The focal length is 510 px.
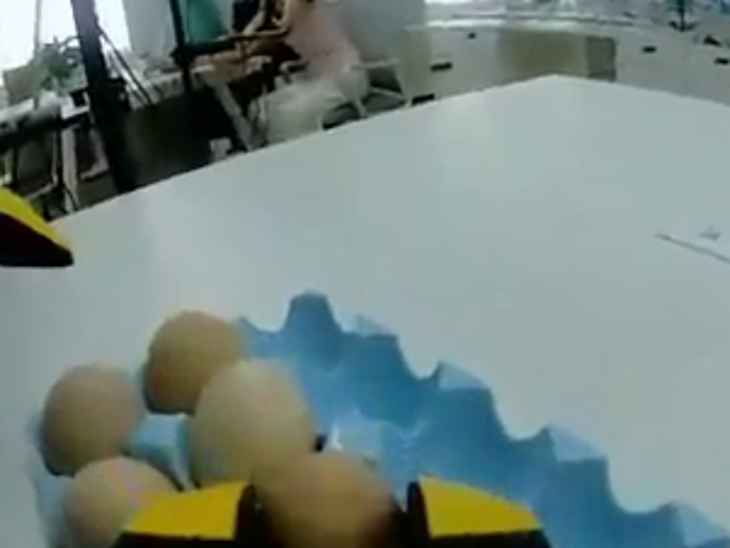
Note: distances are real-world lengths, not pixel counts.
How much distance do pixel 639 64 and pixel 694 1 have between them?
11.818 feet

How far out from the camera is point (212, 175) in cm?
53.9

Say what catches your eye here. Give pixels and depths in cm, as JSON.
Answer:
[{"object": "blue egg tray", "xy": [520, 449], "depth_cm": 15.4}, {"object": "brown egg", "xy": [326, 524], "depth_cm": 10.7}]

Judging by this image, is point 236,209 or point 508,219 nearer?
point 508,219

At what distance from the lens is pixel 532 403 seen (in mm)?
207

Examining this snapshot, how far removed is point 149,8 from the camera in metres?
3.688

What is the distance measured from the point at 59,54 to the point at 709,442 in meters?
3.215

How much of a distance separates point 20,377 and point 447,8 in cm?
565.6

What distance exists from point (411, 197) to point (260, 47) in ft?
6.164

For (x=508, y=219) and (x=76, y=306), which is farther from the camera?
(x=508, y=219)

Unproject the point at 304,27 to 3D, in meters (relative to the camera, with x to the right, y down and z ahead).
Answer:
(-0.258, -1.090, 2.060)

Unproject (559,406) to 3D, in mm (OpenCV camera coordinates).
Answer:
(84, 57, 203)

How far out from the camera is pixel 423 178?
46.6 cm

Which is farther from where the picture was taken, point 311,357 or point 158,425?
point 311,357

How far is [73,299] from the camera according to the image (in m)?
0.321

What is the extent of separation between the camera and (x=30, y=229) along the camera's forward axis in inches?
6.80

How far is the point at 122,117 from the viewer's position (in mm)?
655

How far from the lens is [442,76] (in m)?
3.229
